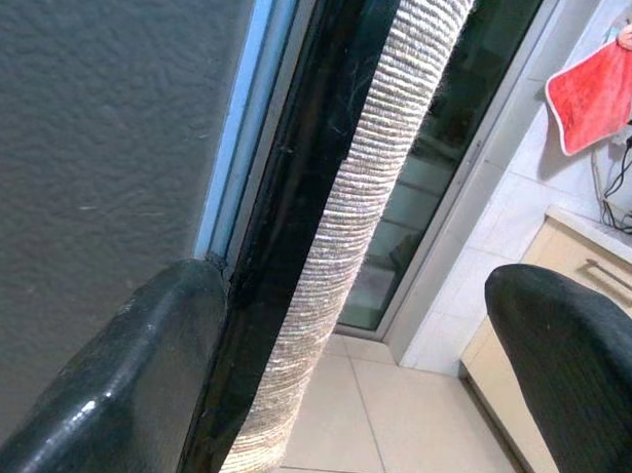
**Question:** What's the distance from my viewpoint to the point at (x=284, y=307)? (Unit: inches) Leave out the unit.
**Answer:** 3.9

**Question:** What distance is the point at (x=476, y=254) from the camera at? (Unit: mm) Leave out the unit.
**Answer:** 1139

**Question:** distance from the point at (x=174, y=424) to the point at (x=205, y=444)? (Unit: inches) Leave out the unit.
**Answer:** 1.8

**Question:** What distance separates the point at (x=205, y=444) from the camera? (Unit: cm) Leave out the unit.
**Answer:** 11.3

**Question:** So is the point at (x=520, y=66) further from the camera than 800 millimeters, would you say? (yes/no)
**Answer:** Yes

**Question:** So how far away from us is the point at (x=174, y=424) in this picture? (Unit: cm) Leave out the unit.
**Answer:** 7.3

